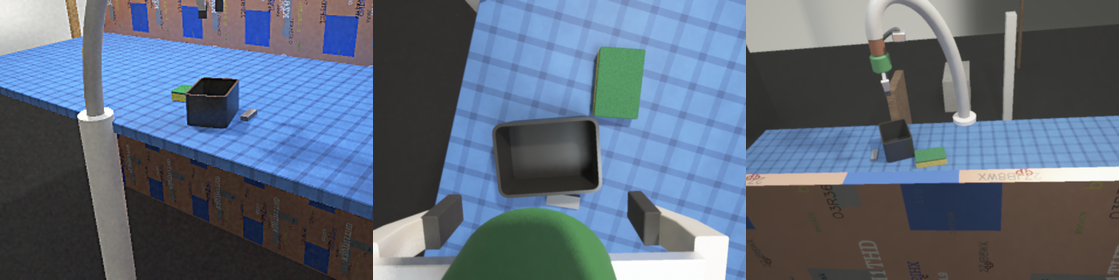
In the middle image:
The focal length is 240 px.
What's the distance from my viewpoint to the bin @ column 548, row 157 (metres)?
0.393 m.
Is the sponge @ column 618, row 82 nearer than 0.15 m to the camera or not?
No.
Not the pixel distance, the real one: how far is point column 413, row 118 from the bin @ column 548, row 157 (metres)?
1.243 m.
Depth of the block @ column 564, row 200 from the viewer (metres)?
0.392 m.
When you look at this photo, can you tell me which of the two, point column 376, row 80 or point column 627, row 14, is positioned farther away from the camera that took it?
Point column 376, row 80.
